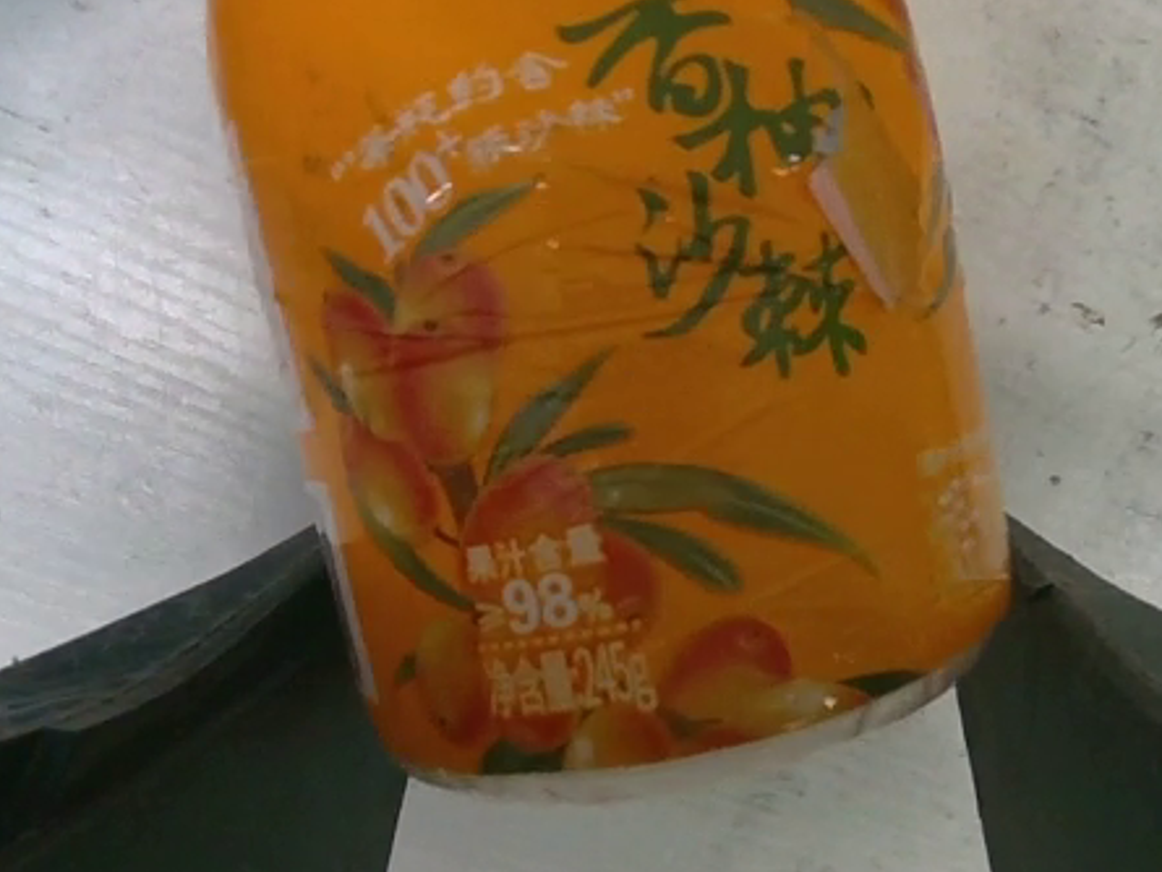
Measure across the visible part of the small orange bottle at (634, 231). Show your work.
Real span ≈ 5.6 cm
Edges: (277, 316), (938, 160)
Span in the image = √((938 - 277)² + (316 - 160)²) = 679 px
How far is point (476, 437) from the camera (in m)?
0.087
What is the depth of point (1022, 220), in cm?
15.7
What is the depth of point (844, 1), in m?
0.089
